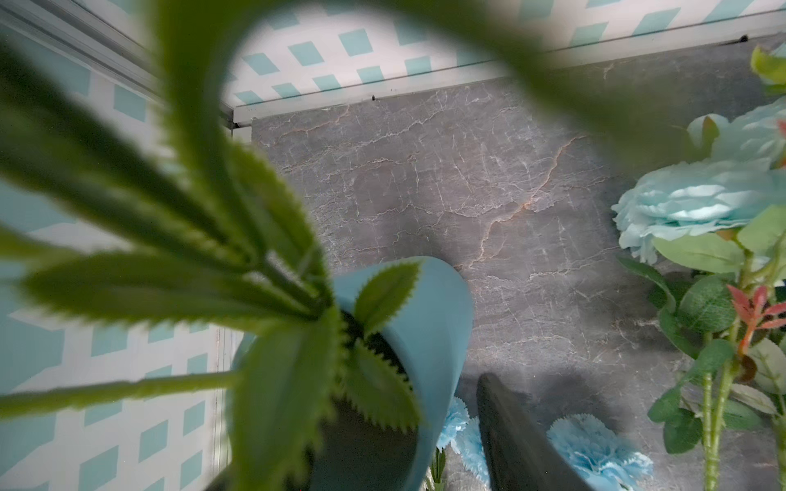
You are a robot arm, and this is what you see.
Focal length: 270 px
- vertical TCP jog to the blue flower near <457, 420> in wrist frame: 6.0 in down
- the blue flower near <457, 420> left or right of hand: Right
- remaining stroke from the fingertips to the blue flower near <457, 420>: 3.3 in
